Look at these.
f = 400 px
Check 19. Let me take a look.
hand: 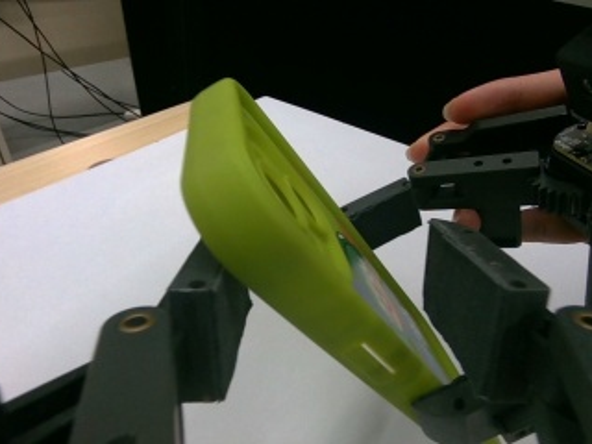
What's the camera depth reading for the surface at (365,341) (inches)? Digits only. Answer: 3.4
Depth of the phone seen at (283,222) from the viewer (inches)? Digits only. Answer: 2.8
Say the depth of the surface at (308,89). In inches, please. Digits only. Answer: 46.9
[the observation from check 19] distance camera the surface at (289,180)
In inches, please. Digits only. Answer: 4.1
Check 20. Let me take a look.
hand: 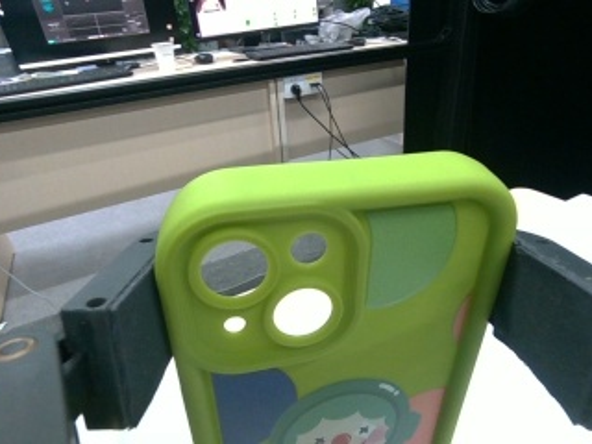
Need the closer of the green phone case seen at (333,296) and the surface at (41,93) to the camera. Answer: green phone case seen at (333,296)
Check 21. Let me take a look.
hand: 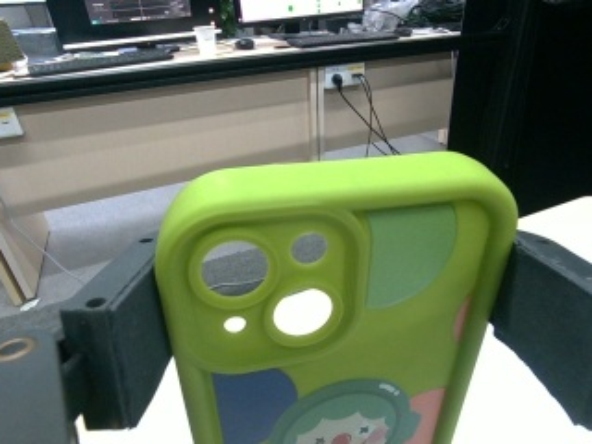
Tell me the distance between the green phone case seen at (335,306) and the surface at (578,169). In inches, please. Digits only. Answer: 55.1
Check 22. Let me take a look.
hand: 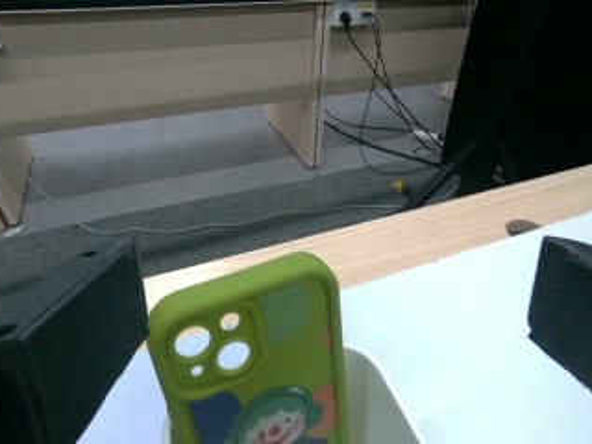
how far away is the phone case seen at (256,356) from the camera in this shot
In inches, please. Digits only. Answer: 6.3
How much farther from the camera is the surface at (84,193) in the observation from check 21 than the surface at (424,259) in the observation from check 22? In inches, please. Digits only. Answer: 39.2
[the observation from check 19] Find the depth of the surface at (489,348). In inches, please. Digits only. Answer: 2.9
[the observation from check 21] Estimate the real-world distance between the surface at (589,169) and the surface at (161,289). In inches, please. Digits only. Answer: 55.4
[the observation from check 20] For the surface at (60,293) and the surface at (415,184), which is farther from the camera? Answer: surface at (60,293)
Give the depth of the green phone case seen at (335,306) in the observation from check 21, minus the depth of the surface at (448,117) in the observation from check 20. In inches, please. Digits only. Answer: -50.9
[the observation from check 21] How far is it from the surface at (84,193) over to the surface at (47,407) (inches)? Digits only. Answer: 60.4
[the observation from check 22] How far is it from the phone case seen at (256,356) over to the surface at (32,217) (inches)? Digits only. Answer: 64.9
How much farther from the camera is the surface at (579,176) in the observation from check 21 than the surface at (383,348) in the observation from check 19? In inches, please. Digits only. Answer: 43.2
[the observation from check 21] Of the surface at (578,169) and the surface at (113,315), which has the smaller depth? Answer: surface at (113,315)
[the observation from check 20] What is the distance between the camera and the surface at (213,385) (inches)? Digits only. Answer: 3.5
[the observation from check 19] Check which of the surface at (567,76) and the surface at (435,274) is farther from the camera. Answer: surface at (567,76)
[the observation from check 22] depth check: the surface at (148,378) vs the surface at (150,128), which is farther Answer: surface at (150,128)
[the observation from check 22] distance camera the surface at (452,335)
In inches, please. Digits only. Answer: 12.3
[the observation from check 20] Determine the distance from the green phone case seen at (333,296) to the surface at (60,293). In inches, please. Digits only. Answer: 70.0
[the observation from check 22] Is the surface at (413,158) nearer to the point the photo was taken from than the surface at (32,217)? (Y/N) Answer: N
